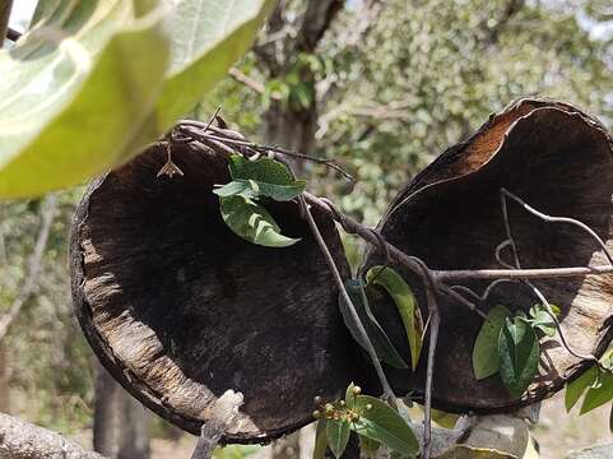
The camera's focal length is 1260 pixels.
Straight-line distance, point (133, 68) to the leaf cluster near (512, 346): 21.2 cm.
The open seed pod half near (205, 298) has a depth from the camera of 37.0 cm.
The small bud cluster near (338, 409) sits 36.2 cm from the camera.
The z-distance from the camera to the thin twig near (351, 306) is 37.0 cm.
The green leaf near (402, 306) lies at roughly 38.3 cm from the camera.
In the real scene, the small bud cluster near (338, 409) and the open seed pod half near (205, 298) are separated by 5.0 cm, point to point.
Between the leaf cluster near (512, 346) and point (133, 68), the greater distance from the camera belongs to the leaf cluster near (512, 346).
